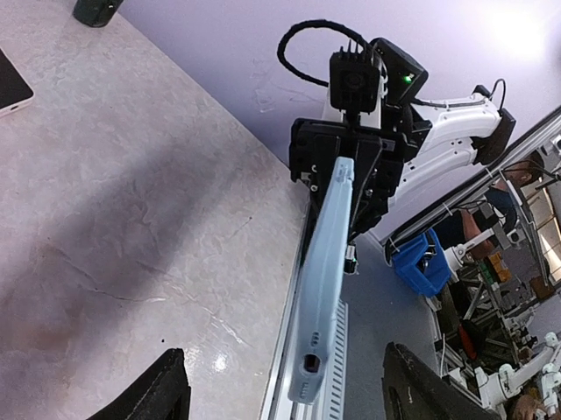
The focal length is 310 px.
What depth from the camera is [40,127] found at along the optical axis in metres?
0.263

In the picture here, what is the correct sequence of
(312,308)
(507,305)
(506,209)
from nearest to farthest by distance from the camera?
(312,308)
(506,209)
(507,305)

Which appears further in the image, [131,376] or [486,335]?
[486,335]

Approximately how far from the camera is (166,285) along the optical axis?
0.947ft

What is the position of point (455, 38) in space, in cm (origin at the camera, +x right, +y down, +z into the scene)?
(38.0, -37.6, 53.0)

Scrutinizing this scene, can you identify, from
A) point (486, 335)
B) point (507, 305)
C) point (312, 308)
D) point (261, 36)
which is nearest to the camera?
point (312, 308)

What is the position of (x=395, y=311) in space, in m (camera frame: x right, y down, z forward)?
(0.257, 0.228, 0.639)

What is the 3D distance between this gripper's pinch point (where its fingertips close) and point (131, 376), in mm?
187

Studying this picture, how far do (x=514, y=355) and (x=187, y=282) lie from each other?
3512mm

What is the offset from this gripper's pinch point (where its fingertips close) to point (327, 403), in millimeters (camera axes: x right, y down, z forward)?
(56, 192, 239)

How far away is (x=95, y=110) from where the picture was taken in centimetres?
34.5

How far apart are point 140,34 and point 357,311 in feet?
2.356

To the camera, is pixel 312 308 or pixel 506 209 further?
pixel 506 209

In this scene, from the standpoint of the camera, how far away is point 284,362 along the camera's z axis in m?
0.335

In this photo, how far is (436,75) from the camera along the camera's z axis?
58.3 centimetres

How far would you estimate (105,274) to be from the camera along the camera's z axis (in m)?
0.245

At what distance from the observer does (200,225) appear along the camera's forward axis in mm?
377

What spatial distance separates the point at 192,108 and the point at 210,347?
0.415 meters

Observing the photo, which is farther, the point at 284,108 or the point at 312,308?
the point at 284,108

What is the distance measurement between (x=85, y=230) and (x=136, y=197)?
0.269 ft

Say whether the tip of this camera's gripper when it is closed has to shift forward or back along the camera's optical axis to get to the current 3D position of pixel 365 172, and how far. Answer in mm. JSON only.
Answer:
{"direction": "forward", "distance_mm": 127}

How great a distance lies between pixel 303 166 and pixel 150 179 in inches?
7.84

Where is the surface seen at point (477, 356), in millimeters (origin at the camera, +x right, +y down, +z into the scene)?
(1857, 1386, 2302)

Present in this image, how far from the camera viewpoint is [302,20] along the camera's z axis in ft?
1.883

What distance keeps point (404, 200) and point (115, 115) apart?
0.675 meters

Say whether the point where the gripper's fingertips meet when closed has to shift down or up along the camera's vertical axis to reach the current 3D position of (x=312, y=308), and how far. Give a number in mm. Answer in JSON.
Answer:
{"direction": "up", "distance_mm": 22}

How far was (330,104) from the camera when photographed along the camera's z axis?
22.3 cm
